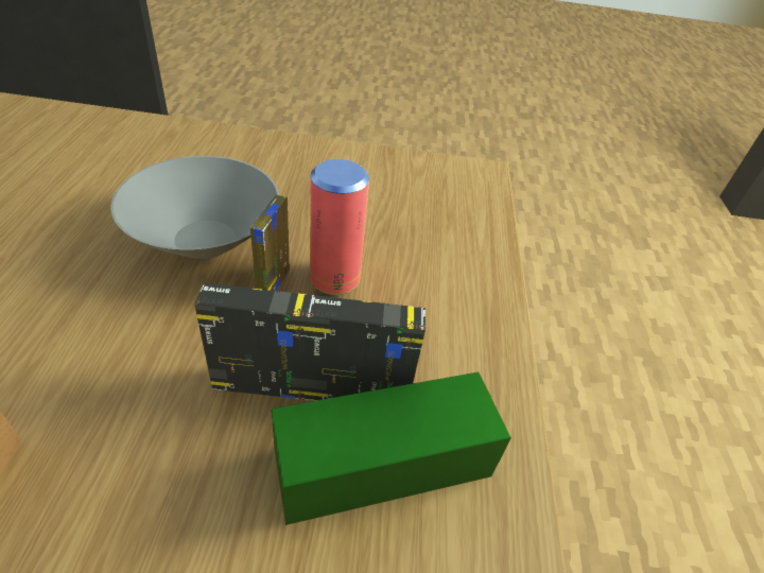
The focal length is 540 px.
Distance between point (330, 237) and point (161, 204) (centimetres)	22.1
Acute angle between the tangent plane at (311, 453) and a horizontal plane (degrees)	0
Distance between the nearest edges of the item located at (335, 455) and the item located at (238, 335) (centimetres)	1.3
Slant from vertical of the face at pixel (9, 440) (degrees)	0
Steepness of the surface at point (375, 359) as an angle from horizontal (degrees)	90
